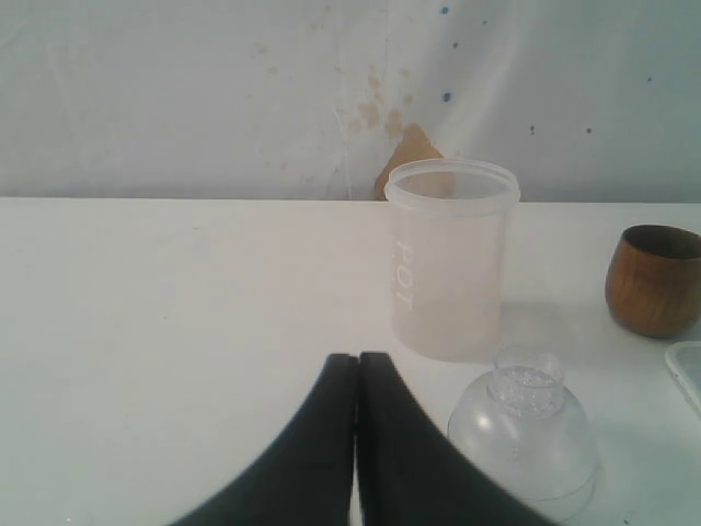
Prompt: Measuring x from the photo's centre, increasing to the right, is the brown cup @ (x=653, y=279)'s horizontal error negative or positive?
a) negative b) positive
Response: b)

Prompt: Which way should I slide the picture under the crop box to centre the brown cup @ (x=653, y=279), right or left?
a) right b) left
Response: b)

